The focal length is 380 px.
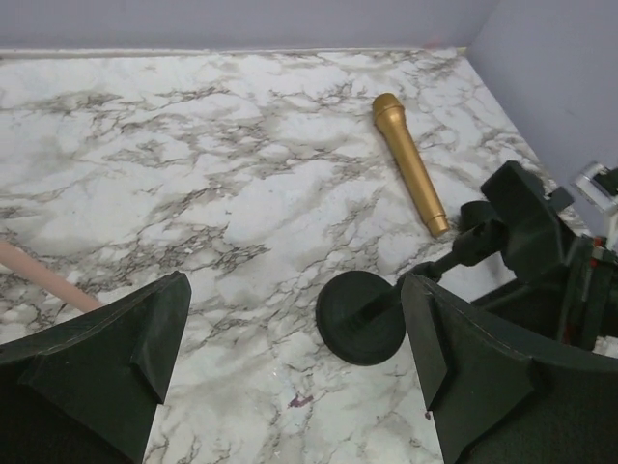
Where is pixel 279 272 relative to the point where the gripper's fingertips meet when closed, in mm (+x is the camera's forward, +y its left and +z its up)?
(290, 31, -22)

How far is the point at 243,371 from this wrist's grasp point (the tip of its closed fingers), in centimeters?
26.5

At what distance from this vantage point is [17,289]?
1.153 ft

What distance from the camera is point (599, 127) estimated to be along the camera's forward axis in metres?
0.629

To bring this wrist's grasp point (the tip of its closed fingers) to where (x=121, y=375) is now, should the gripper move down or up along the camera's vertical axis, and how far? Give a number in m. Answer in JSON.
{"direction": "down", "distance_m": 0.018}

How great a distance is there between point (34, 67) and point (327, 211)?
40.9 cm

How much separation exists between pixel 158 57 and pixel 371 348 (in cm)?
48.7

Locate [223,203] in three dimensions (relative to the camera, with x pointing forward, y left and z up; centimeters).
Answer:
(45.8, 10.7, 4.0)

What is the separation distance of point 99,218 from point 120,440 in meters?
0.362

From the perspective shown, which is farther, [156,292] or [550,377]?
[156,292]

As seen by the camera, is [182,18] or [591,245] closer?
[591,245]

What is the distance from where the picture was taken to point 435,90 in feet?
2.289

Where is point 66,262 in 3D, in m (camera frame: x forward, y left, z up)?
(0.375, 0.246, -0.026)

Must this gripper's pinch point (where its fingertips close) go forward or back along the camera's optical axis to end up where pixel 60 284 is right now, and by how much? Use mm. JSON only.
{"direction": "forward", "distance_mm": 140}

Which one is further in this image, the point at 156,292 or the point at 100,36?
the point at 100,36

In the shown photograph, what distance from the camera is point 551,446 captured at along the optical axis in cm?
6.4

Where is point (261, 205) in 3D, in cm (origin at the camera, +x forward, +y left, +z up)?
(47.2, 6.3, 3.9)

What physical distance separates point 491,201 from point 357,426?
0.890 feet

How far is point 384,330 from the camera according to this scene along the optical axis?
42.8 cm

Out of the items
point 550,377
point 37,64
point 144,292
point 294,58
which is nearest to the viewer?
point 550,377

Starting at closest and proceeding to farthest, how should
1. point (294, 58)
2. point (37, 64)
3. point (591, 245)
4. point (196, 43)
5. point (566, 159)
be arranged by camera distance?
point (591, 245), point (37, 64), point (196, 43), point (294, 58), point (566, 159)

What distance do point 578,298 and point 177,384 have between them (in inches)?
13.41

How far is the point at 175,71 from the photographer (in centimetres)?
53.1

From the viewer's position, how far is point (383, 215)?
525 mm

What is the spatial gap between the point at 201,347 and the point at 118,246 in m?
0.138

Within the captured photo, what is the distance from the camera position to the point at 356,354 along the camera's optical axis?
40.9 centimetres

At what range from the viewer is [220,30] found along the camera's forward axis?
560 mm
